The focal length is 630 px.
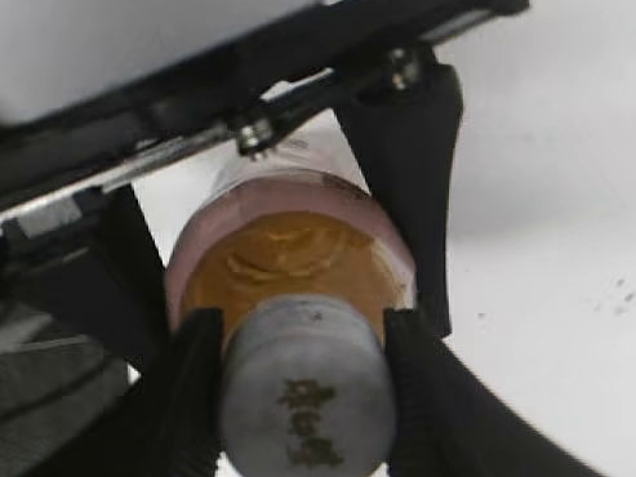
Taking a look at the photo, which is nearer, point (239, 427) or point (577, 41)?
point (239, 427)

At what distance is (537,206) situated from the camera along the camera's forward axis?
31.8cm

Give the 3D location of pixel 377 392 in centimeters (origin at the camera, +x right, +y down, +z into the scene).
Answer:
(0.9, 2.4, 10.1)

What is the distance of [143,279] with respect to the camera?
15.8 cm

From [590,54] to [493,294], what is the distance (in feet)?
0.41

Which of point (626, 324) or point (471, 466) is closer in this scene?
point (471, 466)

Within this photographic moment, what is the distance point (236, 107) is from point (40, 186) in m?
0.04

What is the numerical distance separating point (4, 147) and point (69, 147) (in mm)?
15

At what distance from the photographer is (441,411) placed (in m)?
0.08

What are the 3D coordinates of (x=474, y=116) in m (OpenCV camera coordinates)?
(0.075, -0.059, 0.307)

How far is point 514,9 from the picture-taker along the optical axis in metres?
0.14

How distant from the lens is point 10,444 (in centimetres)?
110.0

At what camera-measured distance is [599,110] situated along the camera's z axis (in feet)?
1.01

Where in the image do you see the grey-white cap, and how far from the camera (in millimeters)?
(308, 397), 100 millimeters

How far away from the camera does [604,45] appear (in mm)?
302

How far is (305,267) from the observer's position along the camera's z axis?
0.446ft

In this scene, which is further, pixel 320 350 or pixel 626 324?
pixel 626 324

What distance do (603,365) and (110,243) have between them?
0.928 feet
